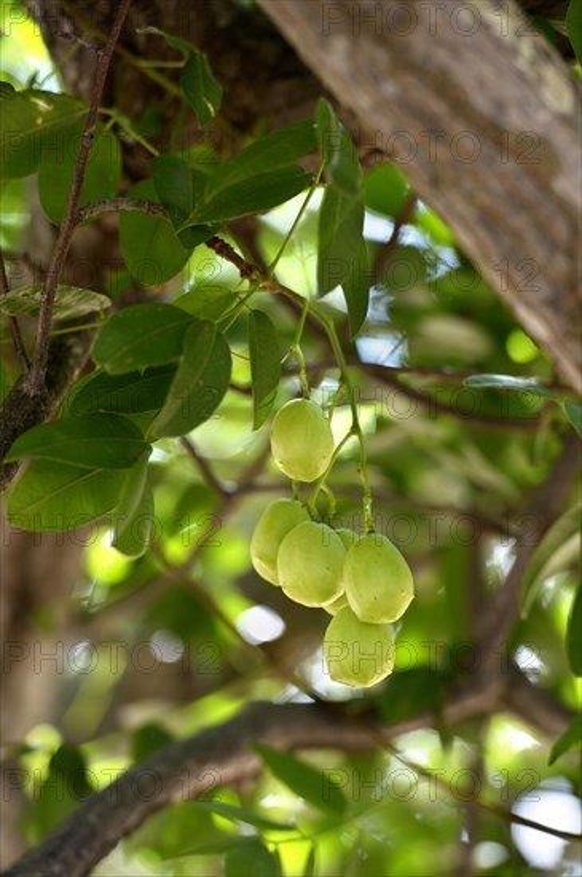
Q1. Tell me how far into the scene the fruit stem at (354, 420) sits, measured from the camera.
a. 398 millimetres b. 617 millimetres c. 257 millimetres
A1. b

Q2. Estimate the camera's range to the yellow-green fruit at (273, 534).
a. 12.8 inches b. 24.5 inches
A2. b

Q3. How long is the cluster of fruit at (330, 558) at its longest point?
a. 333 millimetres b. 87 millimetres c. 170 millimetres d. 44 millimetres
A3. b

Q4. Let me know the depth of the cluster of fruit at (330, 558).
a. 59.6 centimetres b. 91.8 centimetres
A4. a

